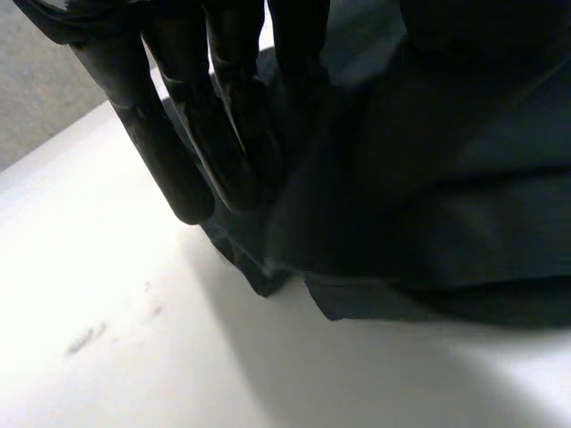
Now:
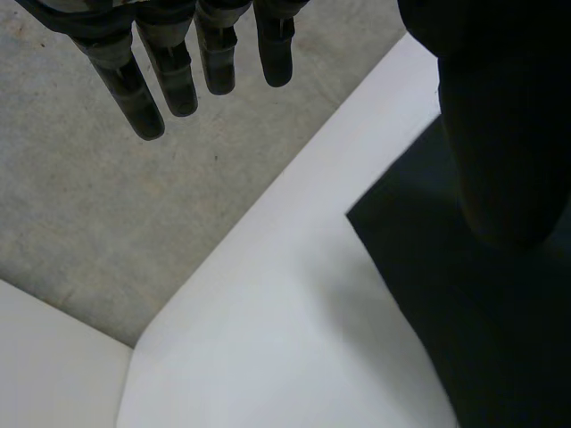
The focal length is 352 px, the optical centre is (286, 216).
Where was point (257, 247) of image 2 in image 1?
[94, 131]
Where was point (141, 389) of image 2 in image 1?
out of view
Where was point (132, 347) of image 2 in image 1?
out of view
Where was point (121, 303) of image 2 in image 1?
out of view
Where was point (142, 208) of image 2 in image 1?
out of view
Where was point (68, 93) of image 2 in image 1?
out of view
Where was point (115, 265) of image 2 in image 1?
out of view
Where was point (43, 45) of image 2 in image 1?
out of view
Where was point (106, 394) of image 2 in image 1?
out of view
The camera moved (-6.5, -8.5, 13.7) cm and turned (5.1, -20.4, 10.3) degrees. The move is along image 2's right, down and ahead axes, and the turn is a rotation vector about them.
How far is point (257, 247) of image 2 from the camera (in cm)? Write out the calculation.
Match in image 1: (94, 131)
Lens distortion: small
Without the rotation = (94, 131) rotated by (-5.1, 20.4, -10.3) degrees = (229, 192)
Disparity in y = 192 - 247 = -55 px
Pixels from centre = 192 - 216 = -24 px
Depth = (focal length × move down - pixels from centre × move ahead) / disparity = (352 × (-8.5) - (-24) × 13.7) / (-55) = (-2992 - (-328.8)) / (-55) = -2663.2 / (-55) = 48.4 cm
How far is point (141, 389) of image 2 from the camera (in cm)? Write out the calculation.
Match in image 1: out of view, so can't triangulate
Depth by eye ≈ 46.9 cm
